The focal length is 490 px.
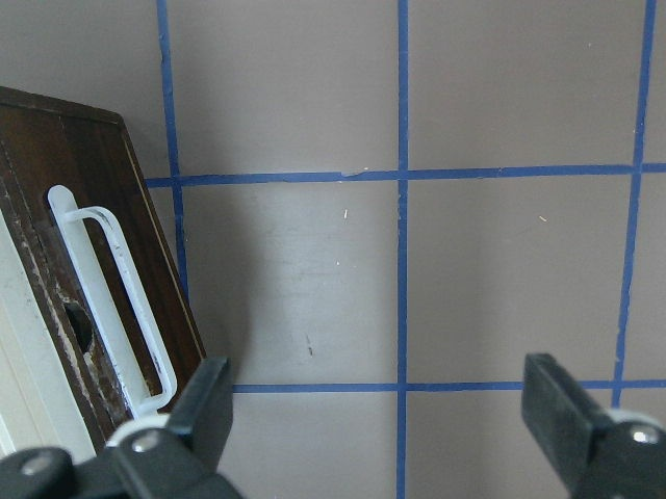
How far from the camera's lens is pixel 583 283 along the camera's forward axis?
0.516 m

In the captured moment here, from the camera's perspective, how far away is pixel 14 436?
0.888ft

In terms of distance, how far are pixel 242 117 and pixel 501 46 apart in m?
0.266

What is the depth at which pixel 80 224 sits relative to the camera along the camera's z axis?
363mm

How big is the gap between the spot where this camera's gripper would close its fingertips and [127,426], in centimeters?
26.1

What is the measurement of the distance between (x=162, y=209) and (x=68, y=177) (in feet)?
0.450

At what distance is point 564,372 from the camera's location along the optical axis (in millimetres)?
131

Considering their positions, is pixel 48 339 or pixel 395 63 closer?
pixel 48 339

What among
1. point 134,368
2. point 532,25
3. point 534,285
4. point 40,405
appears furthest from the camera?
point 534,285

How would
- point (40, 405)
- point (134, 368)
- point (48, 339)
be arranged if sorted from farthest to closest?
point (134, 368), point (48, 339), point (40, 405)

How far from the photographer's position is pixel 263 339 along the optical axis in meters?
0.539

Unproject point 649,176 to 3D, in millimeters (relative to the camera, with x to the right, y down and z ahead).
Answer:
(314, -73, 494)

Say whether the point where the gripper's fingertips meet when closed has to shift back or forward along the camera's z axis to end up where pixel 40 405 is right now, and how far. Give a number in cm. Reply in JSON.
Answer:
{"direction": "forward", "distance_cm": 13.3}

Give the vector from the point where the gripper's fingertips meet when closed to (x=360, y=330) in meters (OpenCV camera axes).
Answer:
(0.009, 0.052, 0.374)

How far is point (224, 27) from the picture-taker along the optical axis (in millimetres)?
481

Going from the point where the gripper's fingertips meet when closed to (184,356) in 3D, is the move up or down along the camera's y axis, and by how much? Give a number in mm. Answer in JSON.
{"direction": "down", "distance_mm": 70}

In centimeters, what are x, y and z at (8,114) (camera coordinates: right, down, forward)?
(-22.9, -9.2, 33.4)

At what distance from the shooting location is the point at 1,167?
31.1cm

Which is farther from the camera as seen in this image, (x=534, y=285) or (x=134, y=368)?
(x=534, y=285)

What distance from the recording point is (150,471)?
91 millimetres

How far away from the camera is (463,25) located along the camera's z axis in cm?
47.4

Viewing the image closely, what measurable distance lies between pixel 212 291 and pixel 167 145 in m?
0.162

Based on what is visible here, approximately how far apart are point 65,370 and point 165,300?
0.547ft

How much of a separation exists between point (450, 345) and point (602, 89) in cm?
30.3

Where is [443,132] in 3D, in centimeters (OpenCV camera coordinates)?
(10.3, -11.7, 49.3)

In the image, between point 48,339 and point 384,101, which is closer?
point 48,339

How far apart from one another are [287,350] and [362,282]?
0.114 meters
